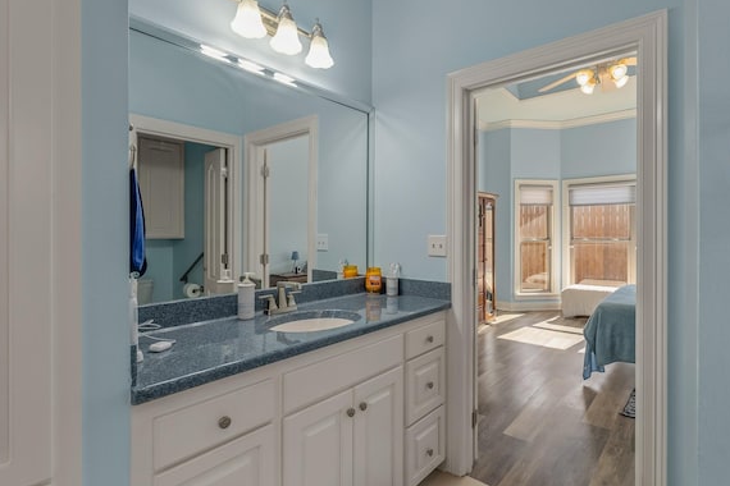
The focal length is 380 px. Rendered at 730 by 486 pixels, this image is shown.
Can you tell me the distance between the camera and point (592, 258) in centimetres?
594

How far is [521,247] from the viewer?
239 inches

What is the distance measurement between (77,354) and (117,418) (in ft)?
0.58

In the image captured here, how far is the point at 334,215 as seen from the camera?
227 cm

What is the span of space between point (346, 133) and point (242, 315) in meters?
1.24

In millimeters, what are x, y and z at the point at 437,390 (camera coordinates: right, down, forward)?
(367, 746, 1890)

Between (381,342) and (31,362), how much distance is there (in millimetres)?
1090

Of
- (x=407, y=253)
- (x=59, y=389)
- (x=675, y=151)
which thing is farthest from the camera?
(x=407, y=253)

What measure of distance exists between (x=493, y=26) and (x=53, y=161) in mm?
1882

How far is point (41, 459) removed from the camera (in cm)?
75

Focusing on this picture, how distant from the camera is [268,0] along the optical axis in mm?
1872

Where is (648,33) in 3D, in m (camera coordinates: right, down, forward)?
(1.07, -0.79, 1.40)

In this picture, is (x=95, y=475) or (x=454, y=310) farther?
(x=454, y=310)

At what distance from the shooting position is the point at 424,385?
1801 mm

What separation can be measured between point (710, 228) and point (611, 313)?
2.66 m

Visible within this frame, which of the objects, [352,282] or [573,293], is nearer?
[352,282]

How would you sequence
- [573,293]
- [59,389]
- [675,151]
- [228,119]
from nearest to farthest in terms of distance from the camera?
[59,389] < [675,151] < [228,119] < [573,293]

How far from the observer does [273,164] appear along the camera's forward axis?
1.99 meters

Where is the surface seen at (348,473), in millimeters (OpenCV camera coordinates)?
(-58, 868, 1417)

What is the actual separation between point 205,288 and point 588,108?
20.5 ft

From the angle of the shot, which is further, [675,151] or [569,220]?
[569,220]

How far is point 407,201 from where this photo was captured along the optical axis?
2178 millimetres

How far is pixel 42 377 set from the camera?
0.75 metres
